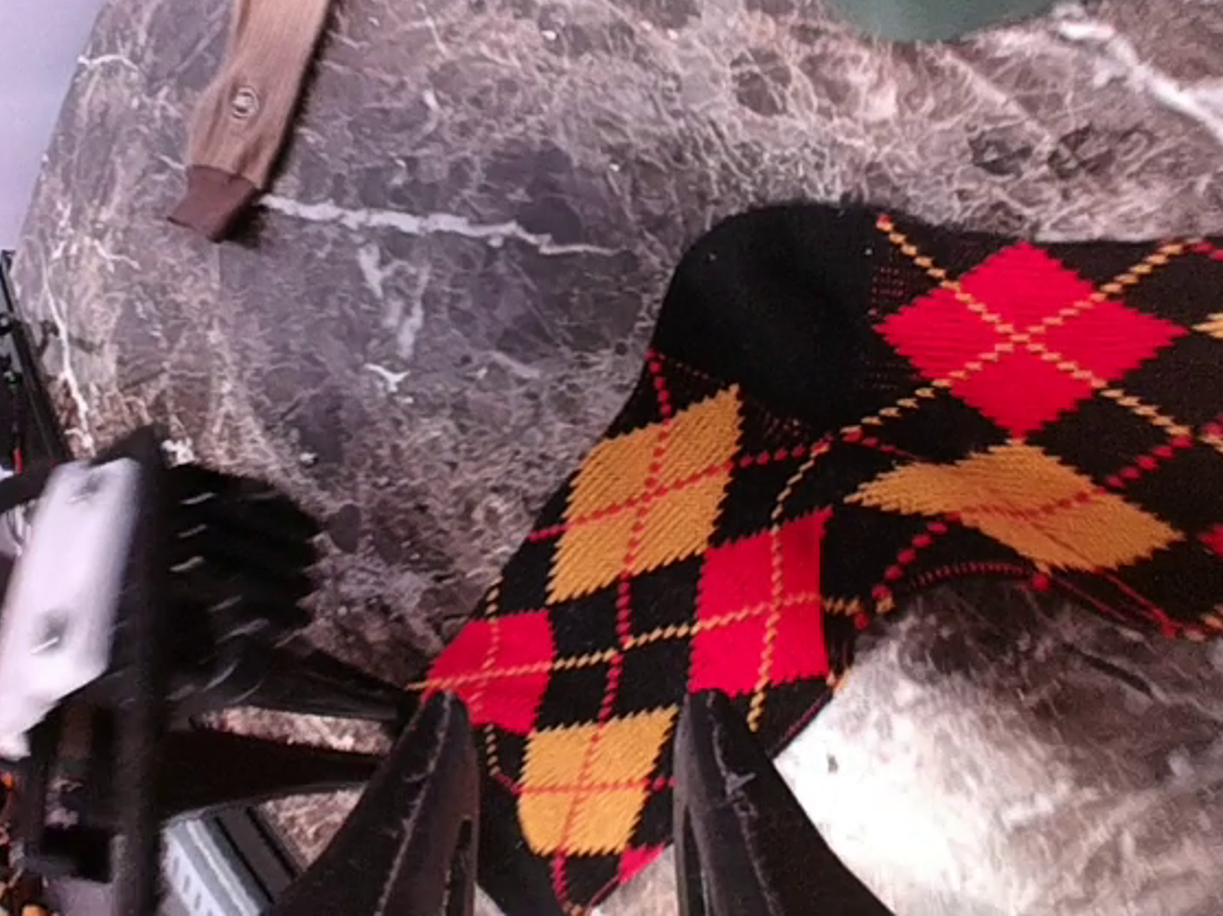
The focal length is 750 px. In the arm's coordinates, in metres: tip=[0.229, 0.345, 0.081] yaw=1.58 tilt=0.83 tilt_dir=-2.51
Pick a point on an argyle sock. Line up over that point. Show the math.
Argyle sock: pixel (886, 406)
Where the gripper would land: (573, 770)
Offset right in the picture ~ 0.035 m
Offset up in the picture ~ 0.055 m
Picture right, in the arm's axes = (cos(yaw), sin(yaw)) = (cos(1.58), sin(1.58)) = (-0.009, 1.000)
Picture up, in the arm's axes = (-sin(yaw), cos(yaw)) = (-1.000, -0.009)
Move = offset right * picture right + offset up * picture up = 0.035 * (-0.009, 1.000) + 0.055 * (-1.000, -0.009) = (-0.055, 0.035) m
Target = tip + move = (0.229, 0.345) + (-0.055, 0.035) = (0.174, 0.380) m
Length of the move = sqrt((-0.055)**2 + 0.035**2) = 0.065 m
Lined up already (within 0.02 m)? 0.065 >= 0.02, so no
